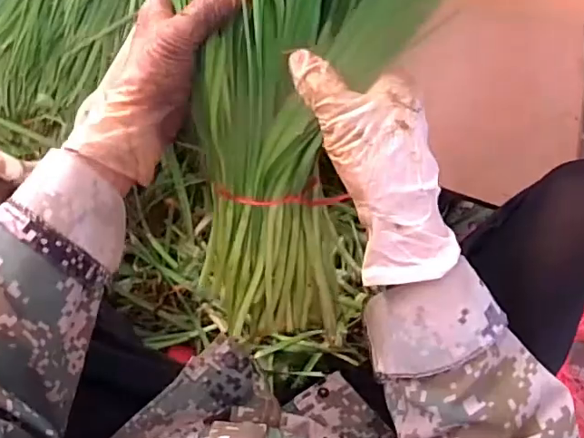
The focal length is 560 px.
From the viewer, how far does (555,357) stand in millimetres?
441

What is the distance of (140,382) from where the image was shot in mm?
496

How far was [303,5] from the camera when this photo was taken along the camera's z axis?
320mm

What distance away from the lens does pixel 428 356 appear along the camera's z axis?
1.140 feet

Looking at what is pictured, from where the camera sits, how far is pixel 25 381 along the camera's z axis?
0.332 meters

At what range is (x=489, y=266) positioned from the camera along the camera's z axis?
481mm

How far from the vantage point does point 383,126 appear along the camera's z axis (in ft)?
1.059
